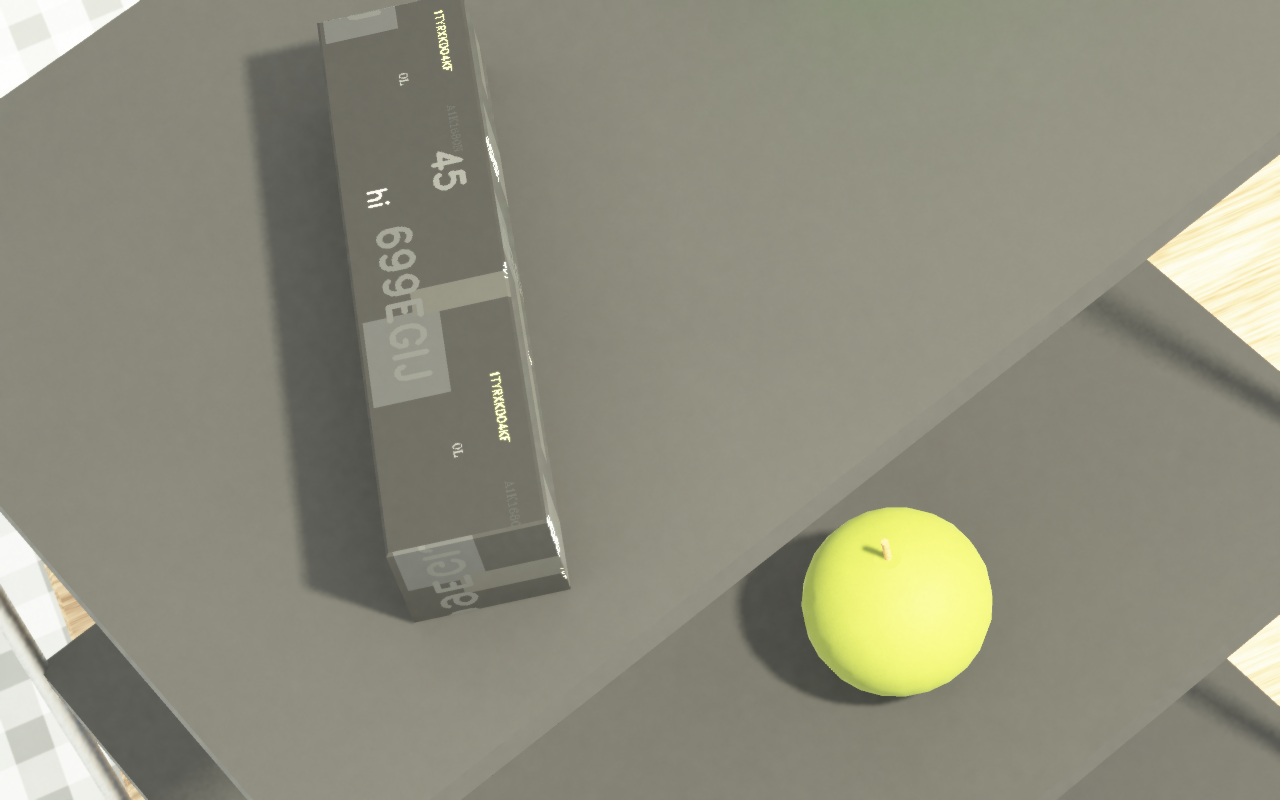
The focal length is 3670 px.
depth at pixel <1179, 757> - 150 centimetres
depth at the box near <439, 312> - 100 centimetres
depth at pixel <433, 125> - 103 centimetres
depth at pixel <1015, 41> - 106 centimetres
